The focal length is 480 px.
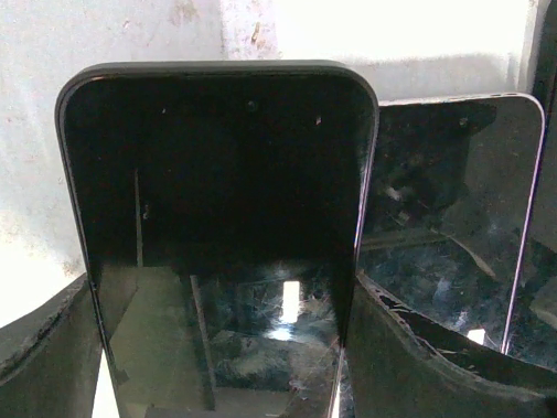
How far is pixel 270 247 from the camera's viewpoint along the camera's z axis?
0.385 ft

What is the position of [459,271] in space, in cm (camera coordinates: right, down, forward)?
(6.2, 2.2, 17.0)

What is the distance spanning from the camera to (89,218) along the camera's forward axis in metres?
0.109

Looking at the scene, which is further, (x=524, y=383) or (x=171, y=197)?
(x=171, y=197)

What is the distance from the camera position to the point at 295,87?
10.4 centimetres

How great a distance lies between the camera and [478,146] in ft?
0.511

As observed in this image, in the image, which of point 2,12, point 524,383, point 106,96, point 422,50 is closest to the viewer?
point 524,383

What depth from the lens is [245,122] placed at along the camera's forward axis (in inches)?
4.13

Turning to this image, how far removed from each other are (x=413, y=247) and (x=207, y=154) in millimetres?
86

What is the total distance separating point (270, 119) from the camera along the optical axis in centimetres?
10.5

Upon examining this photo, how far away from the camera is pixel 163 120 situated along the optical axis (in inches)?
4.03

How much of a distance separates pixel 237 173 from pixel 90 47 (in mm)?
58

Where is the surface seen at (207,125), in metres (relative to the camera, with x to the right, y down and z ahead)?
(-0.016, -0.018, 0.104)

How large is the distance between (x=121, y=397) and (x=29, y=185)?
0.229 feet

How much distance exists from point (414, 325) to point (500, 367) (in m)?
0.024

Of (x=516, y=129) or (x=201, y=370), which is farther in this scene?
(x=516, y=129)

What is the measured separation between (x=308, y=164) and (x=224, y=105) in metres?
0.023

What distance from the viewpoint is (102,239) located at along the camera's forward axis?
4.40 inches

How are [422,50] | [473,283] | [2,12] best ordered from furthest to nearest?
1. [473,283]
2. [422,50]
3. [2,12]

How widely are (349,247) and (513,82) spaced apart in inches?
3.52

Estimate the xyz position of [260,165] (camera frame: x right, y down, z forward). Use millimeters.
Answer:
(-4, -10, 108)

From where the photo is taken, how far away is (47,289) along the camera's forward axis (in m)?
0.143

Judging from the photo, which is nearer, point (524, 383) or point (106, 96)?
point (524, 383)
